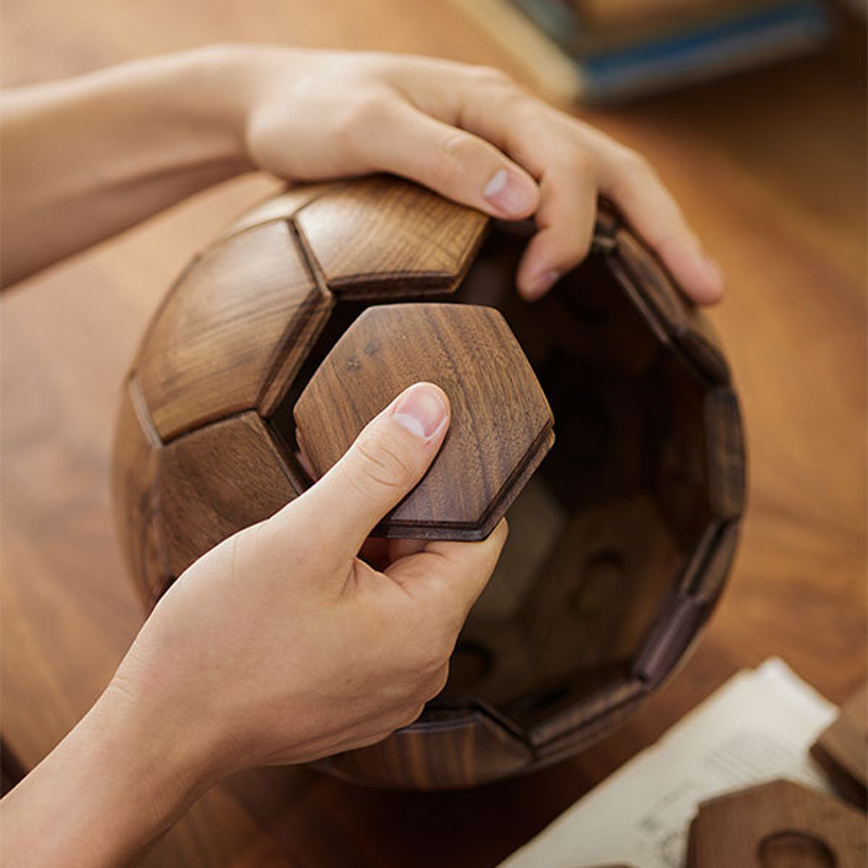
[INFO] Euclidean the spot at 766,564–the hexagonal wooden piece at 473,397: 25.3 cm
[INFO] the hexagonal wooden piece at 473,397 distance from lens: 50.1 cm
[INFO] the spot at 580,323 observed depth: 66.2 cm
[INFO] the spot at 97,726 observed depth: 49.0 cm
[INFO] the spot at 501,395 distance from the spot at 580,323: 16.9 cm
[INFO] the spot at 501,395 camera range: 50.1 cm
